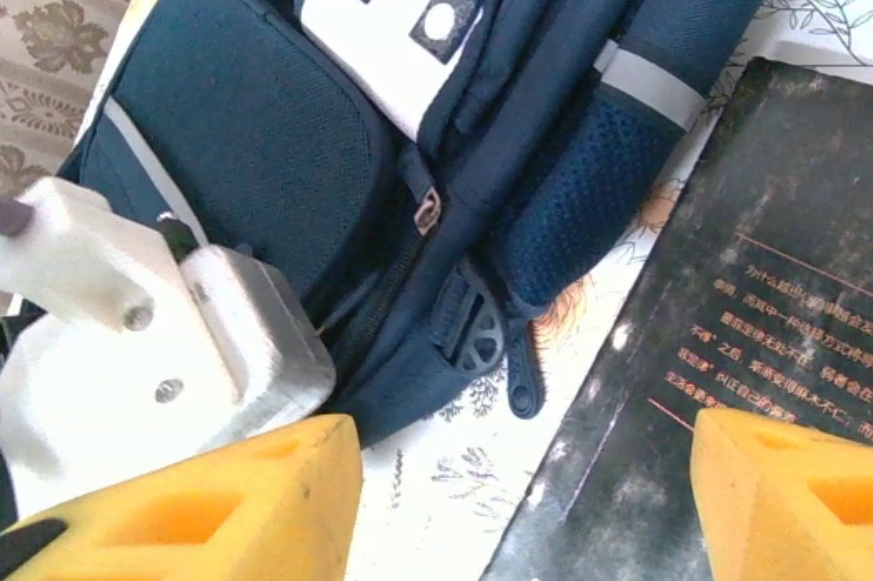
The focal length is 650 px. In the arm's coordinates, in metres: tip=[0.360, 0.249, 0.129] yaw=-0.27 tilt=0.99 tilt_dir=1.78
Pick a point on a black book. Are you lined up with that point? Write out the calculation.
Black book: pixel (813, 345)
Spot straight below the gripper: (739, 450)
Offset right in the picture: about 0.022 m
Offset up in the picture: about 0.024 m
Picture right, in the arm's axes = (cos(yaw), sin(yaw)) = (cos(-0.27), sin(-0.27)) = (0.964, -0.267)
Picture up, in the arm's axes = (-sin(yaw), cos(yaw)) = (0.267, 0.964)
Move = offset right * picture right + offset up * picture up = 0.022 * (0.964, -0.267) + 0.024 * (0.267, 0.964) = (0.028, 0.017) m
Target = tip + move = (0.360, 0.249) + (0.028, 0.017) = (0.388, 0.266) m
Length of the move = sqrt(0.028^2 + 0.017^2) = 0.033 m
Lined up (within 0.02 m)? 0.033 >= 0.02, so no
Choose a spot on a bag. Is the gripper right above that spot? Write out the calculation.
Bag: pixel (482, 45)
Spot straight below the gripper: (739, 450)
Offset right in the picture: about -0.058 m
Offset up in the picture: about 0.129 m
Picture right, in the arm's axes = (cos(yaw), sin(yaw)) = (cos(-0.27), sin(-0.27)) = (0.964, -0.267)
Picture up, in the arm's axes = (-sin(yaw), cos(yaw)) = (0.267, 0.964)
Move = offset right * picture right + offset up * picture up = -0.058 * (0.964, -0.267) + 0.129 * (0.267, 0.964) = (-0.021, 0.140) m
Target = tip + move = (0.360, 0.249) + (-0.021, 0.140) = (0.339, 0.389) m
Length of the move = sqrt((-0.021)^2 + 0.140^2) = 0.142 m
Lined up (within 0.02 m)? 0.142 >= 0.02, so no
